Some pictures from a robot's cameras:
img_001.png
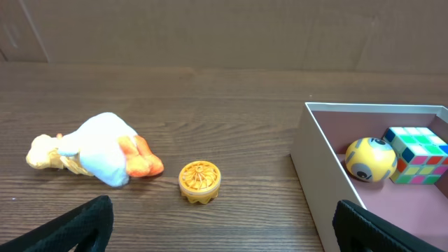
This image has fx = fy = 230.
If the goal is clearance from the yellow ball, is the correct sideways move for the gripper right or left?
Left.
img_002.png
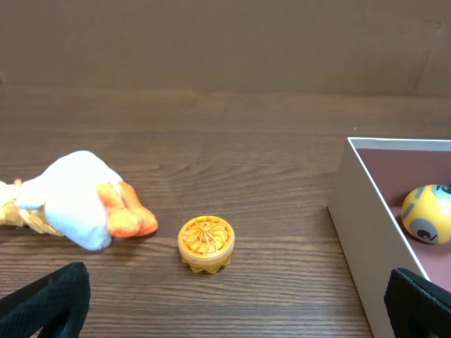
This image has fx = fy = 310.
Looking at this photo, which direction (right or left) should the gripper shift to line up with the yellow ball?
Right.
